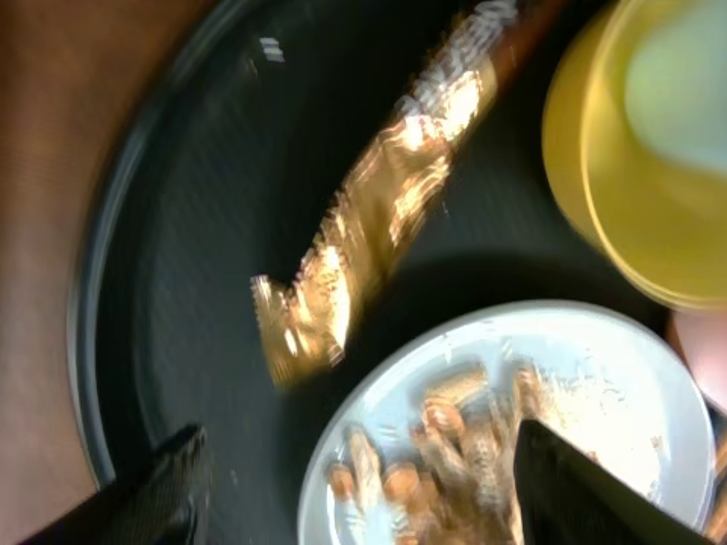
**Question:** Looking at the image, how far left or right of the fingertips is the plate at (580, 341)?
**Answer:** Right by 3 inches

**Question:** Give the horizontal offset in the image from the fingertips to the yellow bowl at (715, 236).
**Answer:** Right by 6 inches

**Question:** Give the along-axis distance from the fingertip plane to the yellow bowl.
**Answer:** 4 inches

**Question:** What advance is still needed to bring the fingertips level with the plate at (580, 341)?
**Answer:** 4 inches

